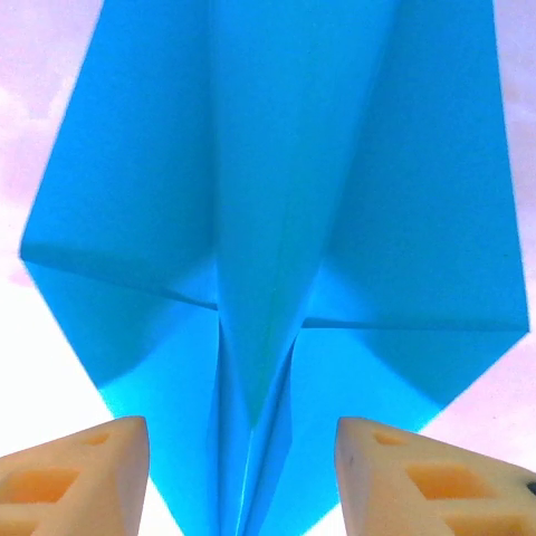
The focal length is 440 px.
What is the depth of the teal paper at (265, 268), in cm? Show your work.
Real span ≈ 10.6 cm
Opposite edges: (28, 268), (520, 268)
Apparent span = 520 - 28 = 492 px
Depth = focal length × real span / apparent span = 440 × 10.6 / 492 = 9.5 cm
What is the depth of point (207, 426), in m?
0.110
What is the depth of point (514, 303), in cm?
9.5
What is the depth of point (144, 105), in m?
0.091
